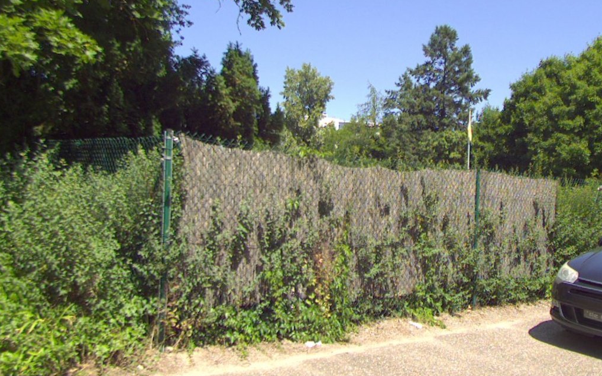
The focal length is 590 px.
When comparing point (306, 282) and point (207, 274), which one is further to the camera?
point (306, 282)

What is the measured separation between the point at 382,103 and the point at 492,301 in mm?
69013

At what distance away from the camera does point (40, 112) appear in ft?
25.5

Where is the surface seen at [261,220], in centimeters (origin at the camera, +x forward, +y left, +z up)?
(557, 36, -30)

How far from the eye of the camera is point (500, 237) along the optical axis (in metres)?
7.75

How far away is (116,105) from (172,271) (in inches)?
165

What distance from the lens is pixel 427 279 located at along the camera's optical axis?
270 inches

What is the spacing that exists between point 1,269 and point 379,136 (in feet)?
223

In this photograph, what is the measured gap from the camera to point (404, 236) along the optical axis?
6666 millimetres

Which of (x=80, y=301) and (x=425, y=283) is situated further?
(x=425, y=283)

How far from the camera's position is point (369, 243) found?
248 inches

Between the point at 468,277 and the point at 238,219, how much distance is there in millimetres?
3521

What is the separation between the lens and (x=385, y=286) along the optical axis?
6.50m

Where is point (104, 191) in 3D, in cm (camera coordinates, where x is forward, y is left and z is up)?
(576, 187, -4)

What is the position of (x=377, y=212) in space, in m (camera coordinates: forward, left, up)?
(6.47, -0.86, -0.26)

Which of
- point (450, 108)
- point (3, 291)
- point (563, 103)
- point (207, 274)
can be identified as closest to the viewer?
point (3, 291)

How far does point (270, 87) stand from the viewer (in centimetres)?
972

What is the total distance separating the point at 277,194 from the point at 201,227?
0.85 metres

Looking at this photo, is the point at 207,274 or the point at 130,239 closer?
the point at 207,274

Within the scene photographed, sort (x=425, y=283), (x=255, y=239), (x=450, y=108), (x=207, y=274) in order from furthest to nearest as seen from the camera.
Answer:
(x=450, y=108) → (x=425, y=283) → (x=255, y=239) → (x=207, y=274)

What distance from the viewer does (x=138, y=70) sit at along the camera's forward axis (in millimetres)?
8455

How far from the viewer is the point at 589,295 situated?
5.63m

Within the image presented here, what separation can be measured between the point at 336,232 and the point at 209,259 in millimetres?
1508
